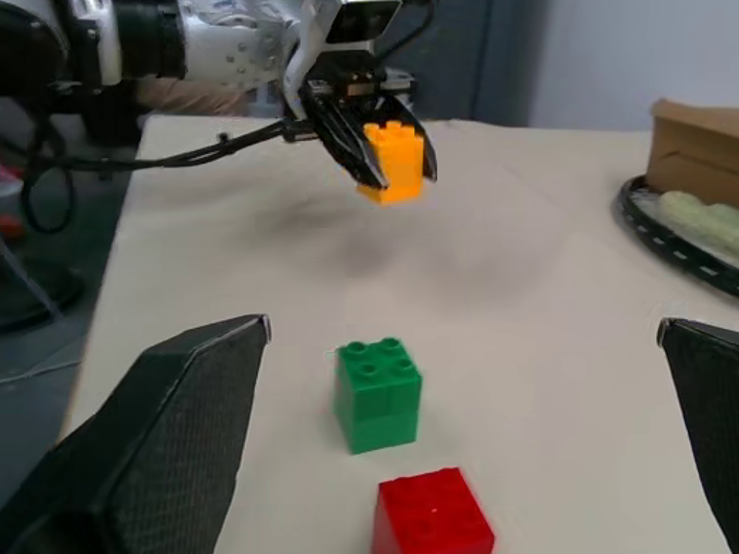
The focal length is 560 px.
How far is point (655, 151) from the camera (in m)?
0.601
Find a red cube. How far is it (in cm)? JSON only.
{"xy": [432, 549], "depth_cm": 16.9}
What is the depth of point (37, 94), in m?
0.322
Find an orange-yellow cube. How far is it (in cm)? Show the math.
Pixel: (397, 144)
Opposite edges: (389, 204), (393, 122)
Size in the image = √((393 - 389)² + (204 - 122)²) = 82 px
Physical size ≈ 5.0 cm
Depth = focal length × physical size / size in the image = 560 × 5.0 / 82 = 34.1 cm
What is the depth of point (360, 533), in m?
0.210
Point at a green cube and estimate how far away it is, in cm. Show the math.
Pixel: (378, 379)
Opposite edges: (371, 344), (384, 447)
Size in the image = √((384 - 371)² + (447 - 344)²) = 104 px
Physical size ≈ 4.6 cm
Depth = focal length × physical size / size in the image = 560 × 4.6 / 104 = 24.8 cm
